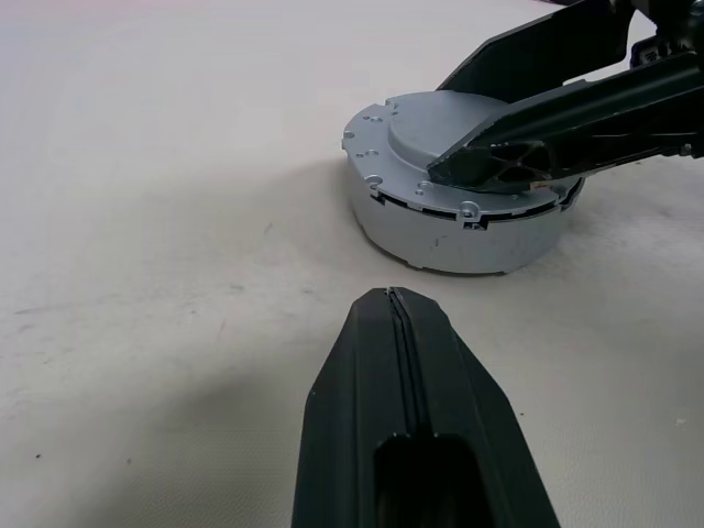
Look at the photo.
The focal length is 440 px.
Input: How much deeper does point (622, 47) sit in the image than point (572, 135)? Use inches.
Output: 1.6 inches.
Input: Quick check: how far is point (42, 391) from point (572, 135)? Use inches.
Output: 6.8 inches.
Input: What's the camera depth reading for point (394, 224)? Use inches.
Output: 6.3 inches.
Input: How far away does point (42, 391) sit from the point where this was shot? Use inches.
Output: 5.0 inches.
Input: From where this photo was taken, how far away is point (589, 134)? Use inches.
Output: 4.7 inches.
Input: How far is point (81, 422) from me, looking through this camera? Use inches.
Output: 4.7 inches.
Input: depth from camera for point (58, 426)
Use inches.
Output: 4.7 inches.
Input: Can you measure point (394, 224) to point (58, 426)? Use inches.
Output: 4.8 inches.
